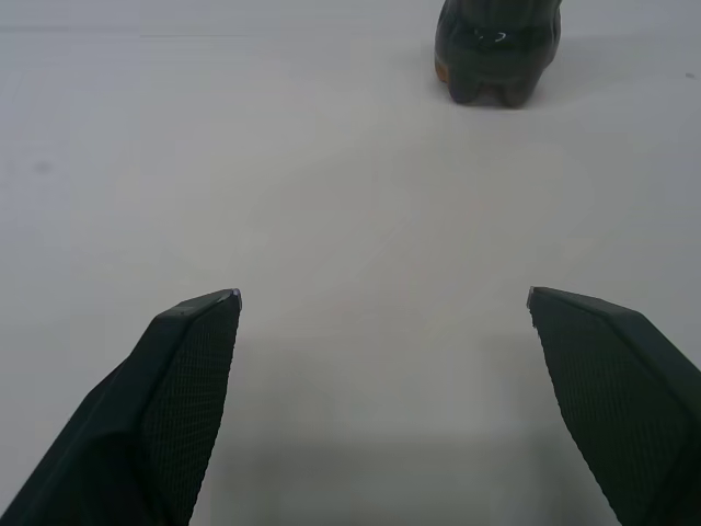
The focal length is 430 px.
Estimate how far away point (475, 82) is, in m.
0.189
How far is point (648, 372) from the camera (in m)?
0.063
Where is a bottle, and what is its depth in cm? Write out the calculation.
Location: (497, 44)
Edge pixels: (435, 53), (554, 53)
Apparent span = 554 - 435 = 119 px
True span ~ 5.0 cm
Distance = focal length * true span / apparent span = 430 * 5.0 / 119 = 18.1 cm
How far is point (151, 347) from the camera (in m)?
0.068
